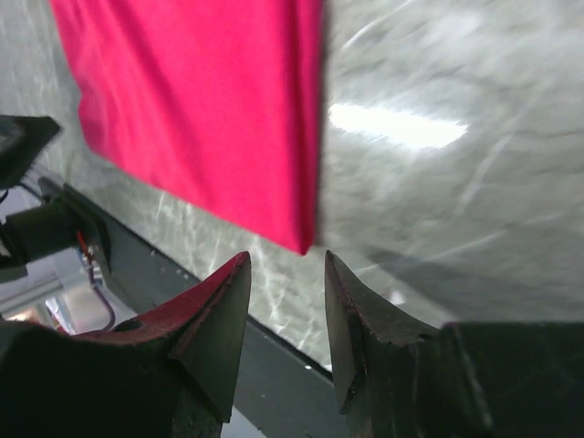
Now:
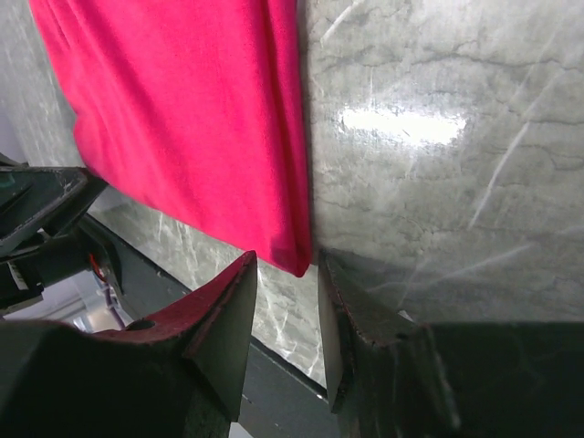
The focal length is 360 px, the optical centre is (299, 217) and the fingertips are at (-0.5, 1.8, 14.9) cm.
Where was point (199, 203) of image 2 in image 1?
[209, 186]
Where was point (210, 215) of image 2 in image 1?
[219, 197]
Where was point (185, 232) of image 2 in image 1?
[187, 213]
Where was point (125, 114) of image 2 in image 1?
[141, 97]
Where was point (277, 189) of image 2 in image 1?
[289, 178]
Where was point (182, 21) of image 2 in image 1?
[211, 18]
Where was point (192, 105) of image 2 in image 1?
[212, 95]
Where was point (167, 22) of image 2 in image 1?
[195, 17]
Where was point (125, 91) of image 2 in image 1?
[144, 76]
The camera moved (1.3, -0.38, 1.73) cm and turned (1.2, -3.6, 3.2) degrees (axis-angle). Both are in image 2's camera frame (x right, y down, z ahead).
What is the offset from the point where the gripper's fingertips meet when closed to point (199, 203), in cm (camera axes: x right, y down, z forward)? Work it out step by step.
Same point in image 1: (209, 186)
Lens distortion: small
Corrected for the turn = (209, 186) rotated by (-1.2, 3.6, -3.2) degrees = (231, 198)
Shift in x = 231 - 199 = 32 px
Pixels from centre = 231 - 299 = -68 px
Depth = (focal length * move right - pixels from centre * move ahead) / shift = (360 * 1.3 - (-68) * 1.73) / 32 = (468 - (-117.64)) / 32 = 585.64 / 32 = 18.3 cm
Right of the camera = (x - centre x) * depth / focal length = (199 - 299) * 18.3 / 360 = -5.1 cm
Down from the camera = (y - centre y) * depth / focal length = (203 - 217) * 18.3 / 360 = -0.7 cm
From the fingertips = (right, down, depth) - fingertips = (-5.1, -0.7, 18.3) - (-0.5, 1.8, 14.9) = (-4.6, -2.5, 3.4) cm
Would the fingertips close on that exact spot? no
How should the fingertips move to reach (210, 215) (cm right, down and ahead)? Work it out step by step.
Same point in image 1: (219, 197)
Lens distortion: small
Corrected for the turn = (219, 197) rotated by (-1.2, 3.6, -3.2) degrees = (242, 209)
Shift in x = 242 - 210 = 32 px
Pixels from centre = 242 - 299 = -57 px
Depth = (focal length * move right - pixels from centre * move ahead) / shift = (360 * 1.3 - (-57) * 1.73) / 32 = (468 - (-98.61)) / 32 = 566.61 / 32 = 17.7 cm
Right of the camera = (x - centre x) * depth / focal length = (210 - 299) * 17.7 / 360 = -4.4 cm
Down from the camera = (y - centre y) * depth / focal length = (215 - 217) * 17.7 / 360 = -0.1 cm
From the fingertips = (right, down, depth) - fingertips = (-4.4, -0.1, 17.7) - (-0.5, 1.8, 14.9) = (-3.9, -1.9, 2.8) cm
Would the fingertips close on that exact spot? no
